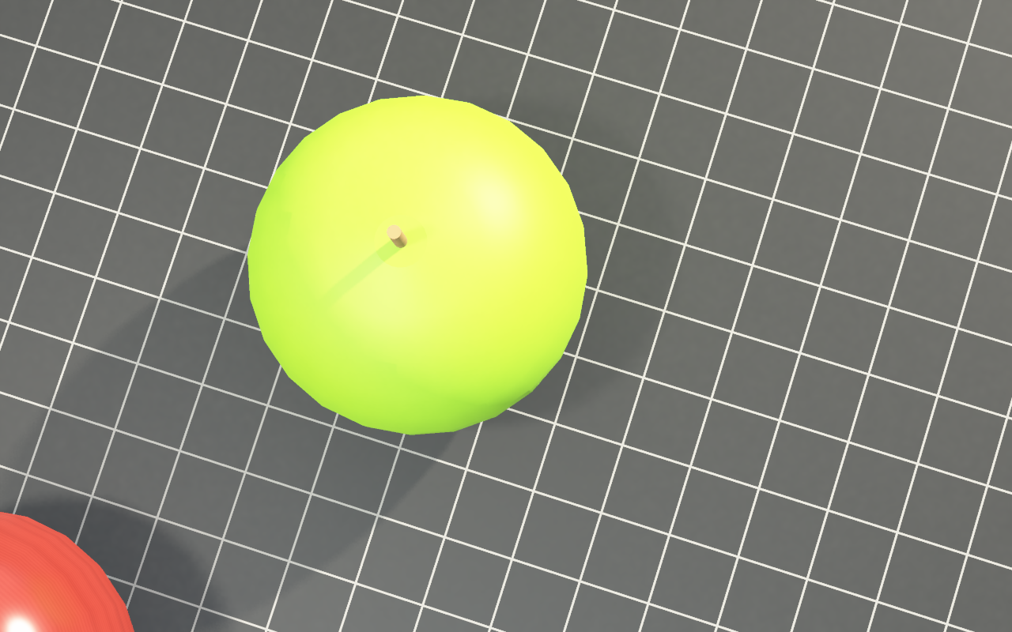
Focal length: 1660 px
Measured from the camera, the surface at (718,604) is 34.5 centimeters away.
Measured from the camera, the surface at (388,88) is 36.1 centimeters away.
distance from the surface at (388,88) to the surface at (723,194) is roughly 7.6 centimeters
